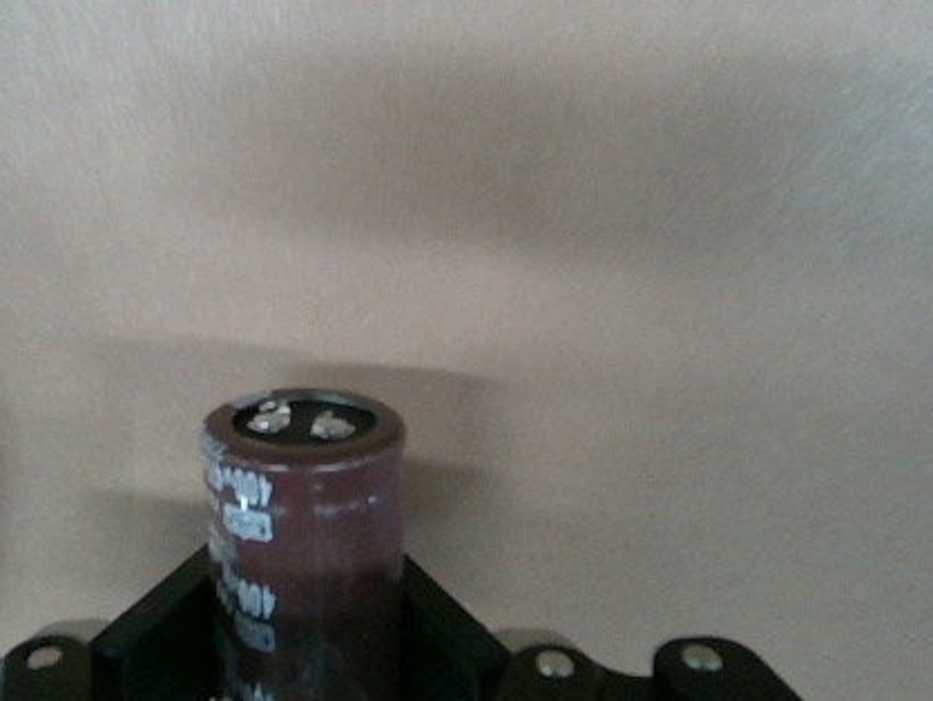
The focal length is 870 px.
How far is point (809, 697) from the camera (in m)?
0.169
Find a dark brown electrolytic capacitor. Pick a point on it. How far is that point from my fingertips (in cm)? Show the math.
Where the fingertips would meet: at (305, 611), depth ≈ 16.4 cm
Dark brown electrolytic capacitor: at (300, 463), depth ≈ 11.6 cm
Forward = object depth − fingertip depth = 11.6 − 16.4 = -4.8 cm
Right of the fingertips ≈ 0.2 cm
Down from the fingertips ≈ -3.8 cm
Straight-line distance = √(forward² + right² + down²) = √((-4.8)² + 0.2² + (-3.8)²) = 6.1 cm
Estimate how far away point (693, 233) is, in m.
0.150
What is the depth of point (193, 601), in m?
0.133
